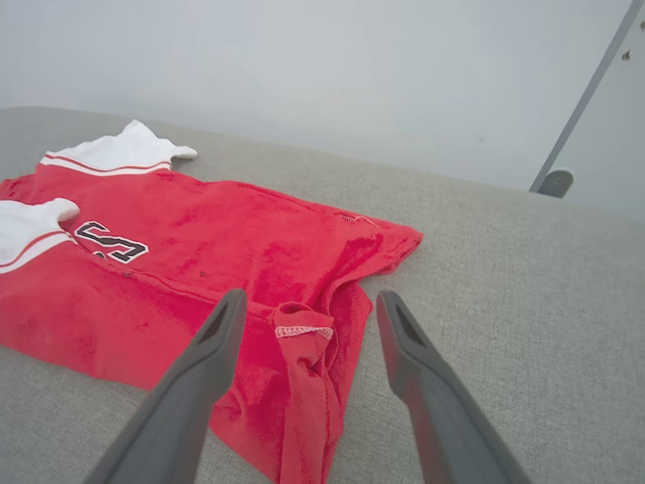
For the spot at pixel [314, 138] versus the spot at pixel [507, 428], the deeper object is the spot at pixel [314, 138].
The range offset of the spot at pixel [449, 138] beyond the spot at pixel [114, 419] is 328 mm.
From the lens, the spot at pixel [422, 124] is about 527 mm away.
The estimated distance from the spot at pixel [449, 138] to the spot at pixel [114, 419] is 544 mm.
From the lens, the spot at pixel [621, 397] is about 223 mm away.
